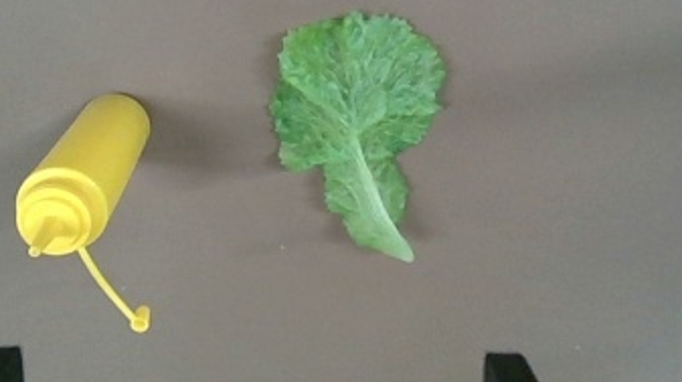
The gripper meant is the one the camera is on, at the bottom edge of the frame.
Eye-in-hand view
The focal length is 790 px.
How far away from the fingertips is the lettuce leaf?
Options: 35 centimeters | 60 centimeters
35 centimeters
